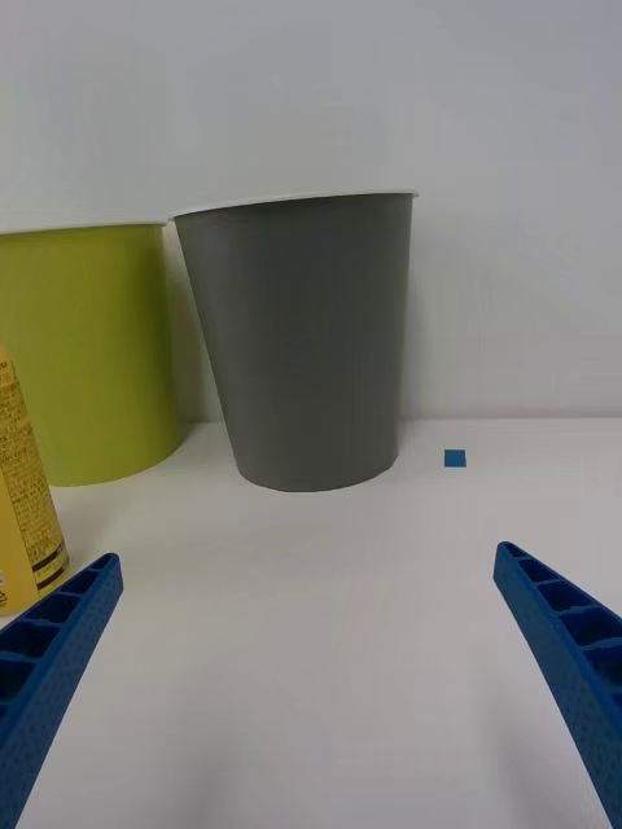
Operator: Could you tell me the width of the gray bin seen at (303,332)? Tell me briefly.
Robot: The gray bin seen at (303,332) is approximately 6.3 inches in width.
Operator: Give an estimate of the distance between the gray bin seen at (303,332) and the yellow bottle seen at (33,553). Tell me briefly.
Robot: Straight-line distance, the gray bin seen at (303,332) to the yellow bottle seen at (33,553): 9.1 inches.
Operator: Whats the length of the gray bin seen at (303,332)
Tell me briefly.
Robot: The overall length of the gray bin seen at (303,332) works out to 8.9 inches.
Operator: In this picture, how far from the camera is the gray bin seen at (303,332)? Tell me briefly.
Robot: The gray bin seen at (303,332) appears at a camera distance of 14.7 inches.
